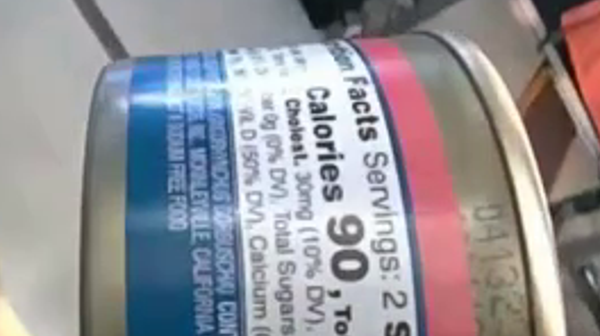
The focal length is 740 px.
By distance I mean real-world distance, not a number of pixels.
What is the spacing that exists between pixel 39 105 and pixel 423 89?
1.680 meters

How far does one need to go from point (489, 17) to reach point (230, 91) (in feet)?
14.131

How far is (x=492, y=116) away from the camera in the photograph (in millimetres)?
78

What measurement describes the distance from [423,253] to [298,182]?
0.044ft

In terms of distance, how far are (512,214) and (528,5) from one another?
15.660 feet

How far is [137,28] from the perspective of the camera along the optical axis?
2009 millimetres

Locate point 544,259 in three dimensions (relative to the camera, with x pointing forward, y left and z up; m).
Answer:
(0.070, -0.022, -0.009)

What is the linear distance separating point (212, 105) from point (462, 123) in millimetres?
25

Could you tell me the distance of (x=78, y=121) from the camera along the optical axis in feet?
5.606

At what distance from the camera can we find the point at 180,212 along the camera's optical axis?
6.9cm

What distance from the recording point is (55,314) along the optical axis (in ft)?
4.735

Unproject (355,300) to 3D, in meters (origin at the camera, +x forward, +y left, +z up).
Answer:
(0.066, -0.005, -0.012)

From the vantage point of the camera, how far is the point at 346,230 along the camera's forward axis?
6.9cm

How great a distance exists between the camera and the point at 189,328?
0.064 meters

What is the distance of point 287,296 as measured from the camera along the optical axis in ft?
0.216

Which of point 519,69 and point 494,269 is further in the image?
point 519,69

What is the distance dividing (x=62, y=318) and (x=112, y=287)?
149.0cm

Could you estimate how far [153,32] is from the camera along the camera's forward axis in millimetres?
2055

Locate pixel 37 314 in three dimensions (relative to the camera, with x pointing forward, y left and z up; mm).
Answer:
(1410, 526, -292)
